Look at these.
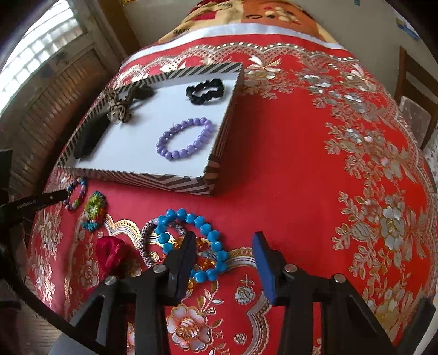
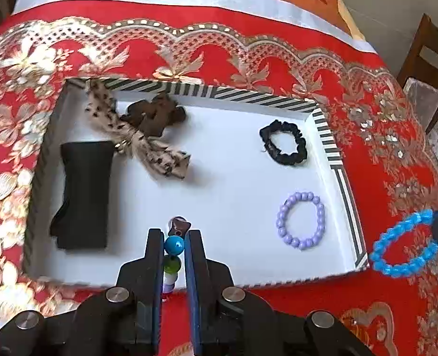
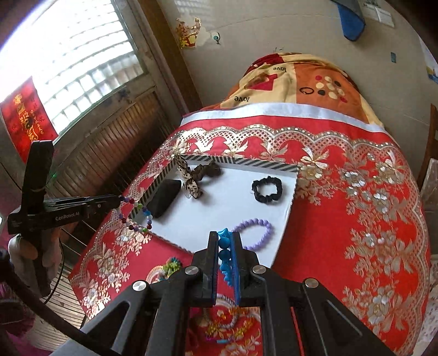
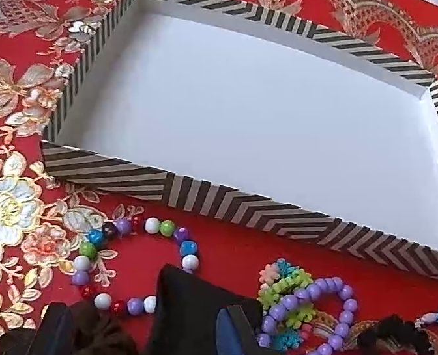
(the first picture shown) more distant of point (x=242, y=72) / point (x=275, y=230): point (x=242, y=72)
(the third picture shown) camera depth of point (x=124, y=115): 556 mm
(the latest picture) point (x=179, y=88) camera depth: 320 mm
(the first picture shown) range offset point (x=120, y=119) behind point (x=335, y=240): 116 mm
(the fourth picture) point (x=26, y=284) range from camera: 204 mm
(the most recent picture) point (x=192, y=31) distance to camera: 373 mm
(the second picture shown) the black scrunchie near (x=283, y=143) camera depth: 369 mm
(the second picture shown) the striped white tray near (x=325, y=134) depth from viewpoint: 362 mm
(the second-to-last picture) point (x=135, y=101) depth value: 576 mm
